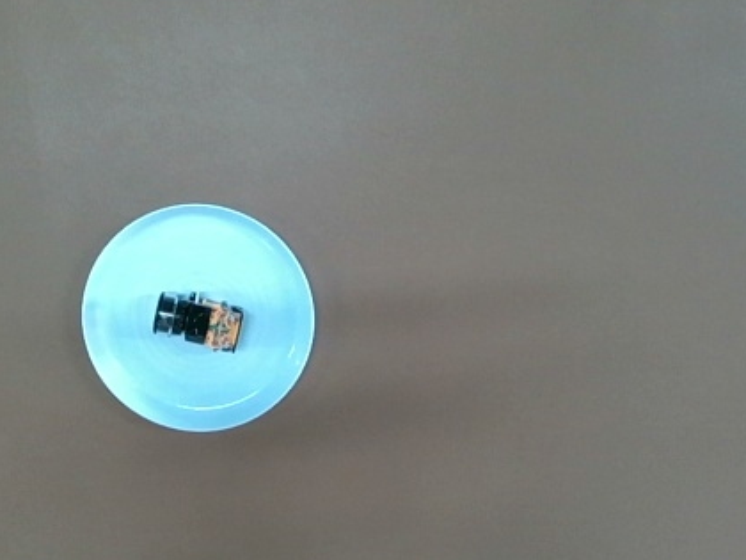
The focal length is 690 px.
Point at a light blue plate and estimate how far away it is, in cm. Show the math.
Pixel: (215, 251)
Edges: (82, 318), (313, 318)
Size in pixels = 313 - 82 = 231 px
Real size: about 18.5 cm
Distance from the camera = focal length * real size / size in pixels = 690 * 18.5 / 231 = 55.3 cm
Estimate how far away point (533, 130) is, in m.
0.54
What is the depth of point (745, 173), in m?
0.55
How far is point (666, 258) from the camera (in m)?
0.57
